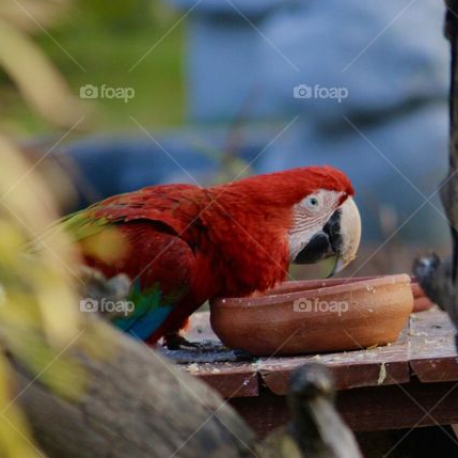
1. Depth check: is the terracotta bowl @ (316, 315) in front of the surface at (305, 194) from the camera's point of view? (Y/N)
Y.
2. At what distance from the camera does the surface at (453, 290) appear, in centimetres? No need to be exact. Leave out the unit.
142
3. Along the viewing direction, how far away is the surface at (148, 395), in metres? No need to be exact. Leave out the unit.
1.33
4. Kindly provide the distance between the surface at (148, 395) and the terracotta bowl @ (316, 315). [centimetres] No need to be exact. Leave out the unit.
45
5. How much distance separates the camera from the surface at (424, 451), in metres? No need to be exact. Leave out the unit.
1.96
